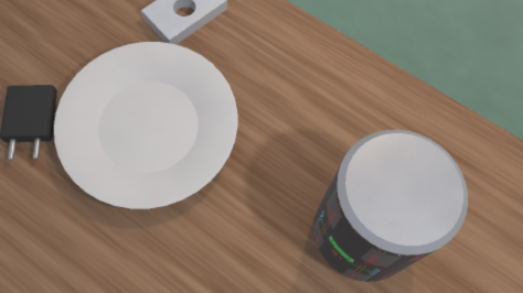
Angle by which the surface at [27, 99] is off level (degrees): 0
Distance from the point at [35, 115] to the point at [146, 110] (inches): 3.4
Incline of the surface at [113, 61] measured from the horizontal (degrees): 17
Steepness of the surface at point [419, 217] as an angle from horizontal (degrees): 0
